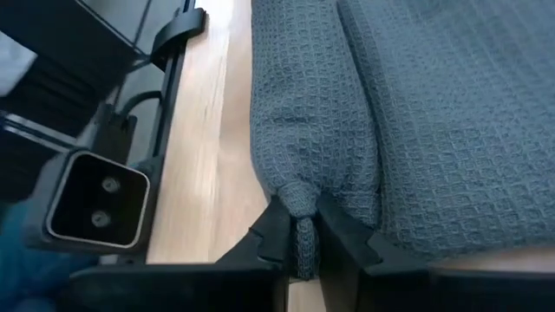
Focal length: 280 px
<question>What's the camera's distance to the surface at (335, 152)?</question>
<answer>10.1 cm</answer>
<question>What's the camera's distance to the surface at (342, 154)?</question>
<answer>10.1 cm</answer>
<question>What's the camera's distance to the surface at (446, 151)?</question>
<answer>9.8 cm</answer>
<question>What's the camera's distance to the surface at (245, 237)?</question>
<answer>7.0 cm</answer>
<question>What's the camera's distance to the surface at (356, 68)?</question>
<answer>12.9 cm</answer>
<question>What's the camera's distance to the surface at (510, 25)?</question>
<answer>11.0 cm</answer>
